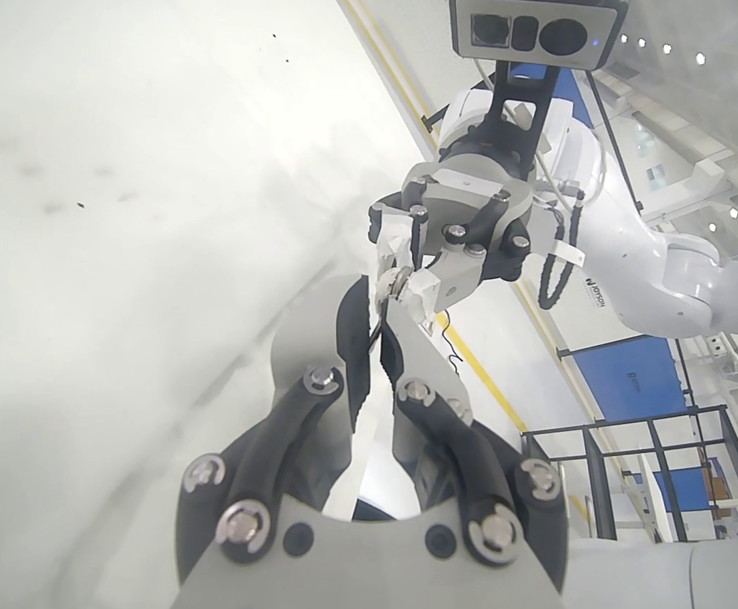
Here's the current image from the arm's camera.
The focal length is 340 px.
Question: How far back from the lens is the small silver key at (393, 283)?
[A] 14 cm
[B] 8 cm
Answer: [A]

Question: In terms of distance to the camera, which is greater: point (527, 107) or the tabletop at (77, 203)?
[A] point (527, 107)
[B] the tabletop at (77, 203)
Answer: [A]

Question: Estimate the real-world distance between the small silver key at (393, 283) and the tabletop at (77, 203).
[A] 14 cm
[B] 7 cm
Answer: [A]

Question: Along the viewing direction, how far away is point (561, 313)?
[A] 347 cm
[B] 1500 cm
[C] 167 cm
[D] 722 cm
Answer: [A]

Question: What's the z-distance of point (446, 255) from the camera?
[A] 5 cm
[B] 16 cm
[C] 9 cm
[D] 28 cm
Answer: [B]

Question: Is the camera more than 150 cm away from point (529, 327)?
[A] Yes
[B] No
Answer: [A]

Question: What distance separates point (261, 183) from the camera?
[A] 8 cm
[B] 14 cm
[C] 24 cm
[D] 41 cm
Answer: [C]

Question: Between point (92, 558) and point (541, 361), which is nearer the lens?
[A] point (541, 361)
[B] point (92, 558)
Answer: [B]

